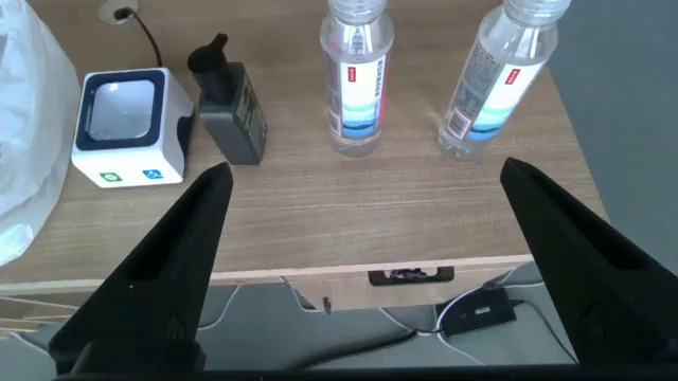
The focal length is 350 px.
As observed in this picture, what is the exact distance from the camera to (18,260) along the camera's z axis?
0.357 meters

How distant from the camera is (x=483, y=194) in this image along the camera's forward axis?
1.218 feet

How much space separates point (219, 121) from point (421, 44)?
0.983ft

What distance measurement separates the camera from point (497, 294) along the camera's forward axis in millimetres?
1023

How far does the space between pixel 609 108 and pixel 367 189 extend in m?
1.354

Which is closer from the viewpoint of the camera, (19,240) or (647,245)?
(19,240)

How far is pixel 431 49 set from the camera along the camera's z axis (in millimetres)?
460

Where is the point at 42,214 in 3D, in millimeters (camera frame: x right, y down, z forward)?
(-313, 28, 361)

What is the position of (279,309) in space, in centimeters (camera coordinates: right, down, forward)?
(-17.2, 35.0, 99.3)

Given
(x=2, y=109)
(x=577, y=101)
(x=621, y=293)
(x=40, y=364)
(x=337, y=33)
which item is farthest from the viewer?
(x=577, y=101)

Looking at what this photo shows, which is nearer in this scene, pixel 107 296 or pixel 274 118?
pixel 107 296

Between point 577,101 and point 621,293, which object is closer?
point 621,293

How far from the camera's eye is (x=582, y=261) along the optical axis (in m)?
0.078

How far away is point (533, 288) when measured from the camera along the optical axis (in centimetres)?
105.2

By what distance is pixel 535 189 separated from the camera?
0.098 meters

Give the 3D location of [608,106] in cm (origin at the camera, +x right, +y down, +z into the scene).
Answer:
(100.2, -30.5, 127.2)

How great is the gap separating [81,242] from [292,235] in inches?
8.89

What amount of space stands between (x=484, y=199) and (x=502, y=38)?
0.178m

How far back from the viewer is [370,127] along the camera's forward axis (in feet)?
1.105

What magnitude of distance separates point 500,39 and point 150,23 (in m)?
0.476

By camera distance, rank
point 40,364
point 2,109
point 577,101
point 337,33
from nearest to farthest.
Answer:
point 337,33 < point 2,109 < point 40,364 < point 577,101

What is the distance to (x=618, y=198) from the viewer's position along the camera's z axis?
114.8 centimetres

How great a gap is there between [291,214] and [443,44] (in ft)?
1.007
